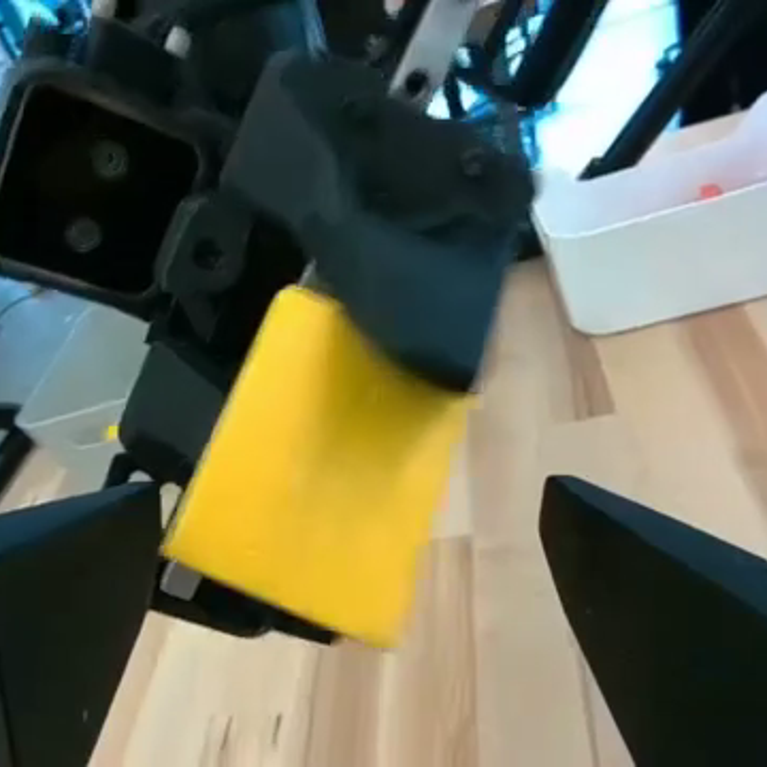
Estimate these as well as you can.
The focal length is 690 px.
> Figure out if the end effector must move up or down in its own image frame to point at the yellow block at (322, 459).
up
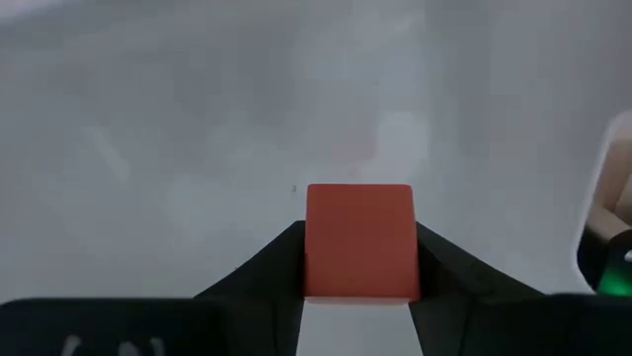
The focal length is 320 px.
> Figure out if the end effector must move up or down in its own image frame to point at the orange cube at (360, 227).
up
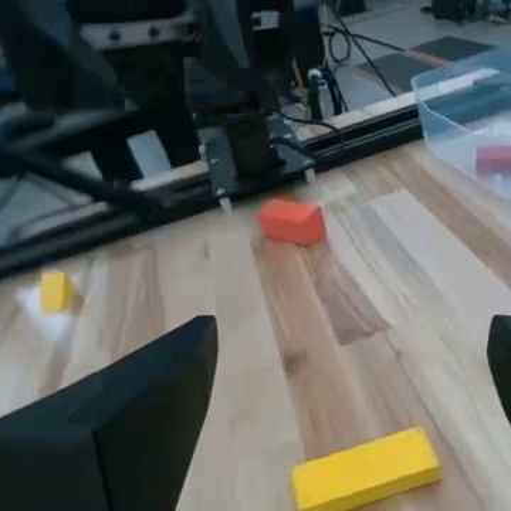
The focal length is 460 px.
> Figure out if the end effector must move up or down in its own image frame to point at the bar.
down
